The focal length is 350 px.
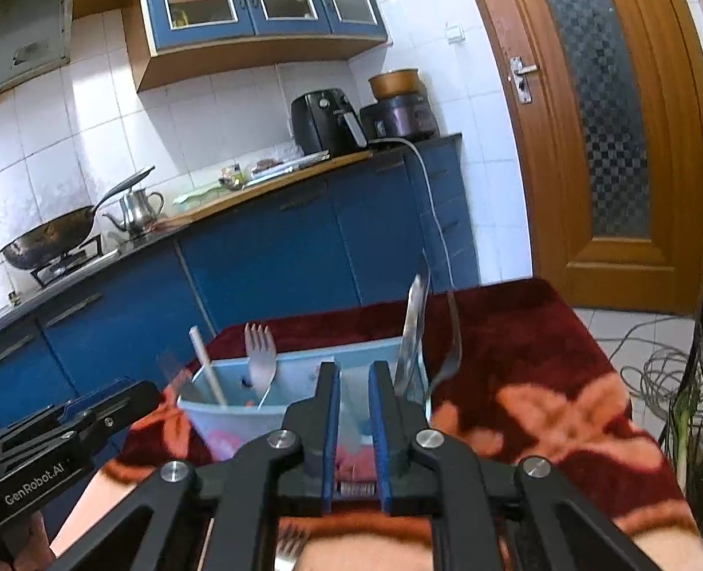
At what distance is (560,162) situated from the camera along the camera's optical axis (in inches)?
42.84

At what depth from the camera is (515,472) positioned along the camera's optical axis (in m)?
0.069

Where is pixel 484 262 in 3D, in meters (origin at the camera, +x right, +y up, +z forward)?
(0.655, 0.111, 1.648)

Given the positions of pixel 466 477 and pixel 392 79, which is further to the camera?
pixel 392 79

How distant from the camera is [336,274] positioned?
1061mm

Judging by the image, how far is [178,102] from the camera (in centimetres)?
109.4

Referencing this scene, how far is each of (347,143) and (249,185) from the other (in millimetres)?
409

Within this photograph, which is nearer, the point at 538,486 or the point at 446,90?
the point at 538,486

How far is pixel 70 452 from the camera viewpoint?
0.103 m

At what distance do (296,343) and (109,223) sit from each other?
930 millimetres

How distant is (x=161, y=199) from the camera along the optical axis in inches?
42.12

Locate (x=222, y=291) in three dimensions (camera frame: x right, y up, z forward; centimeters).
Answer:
(-31.7, -1.5, 82.2)

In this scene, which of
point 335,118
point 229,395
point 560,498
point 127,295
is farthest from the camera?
point 335,118

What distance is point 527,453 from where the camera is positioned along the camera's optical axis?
0.248 m

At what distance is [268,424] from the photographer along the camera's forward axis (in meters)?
0.220

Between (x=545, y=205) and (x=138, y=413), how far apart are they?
1.420m

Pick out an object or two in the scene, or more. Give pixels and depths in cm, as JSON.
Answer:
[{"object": "metal fork", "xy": [286, 550], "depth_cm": 20.5}, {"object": "white plastic fork", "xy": [260, 352], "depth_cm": 27.4}, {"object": "knife", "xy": [414, 326], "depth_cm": 23.3}, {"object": "light blue utensil caddy", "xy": [212, 418], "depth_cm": 23.6}]

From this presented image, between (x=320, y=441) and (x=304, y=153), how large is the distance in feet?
4.361
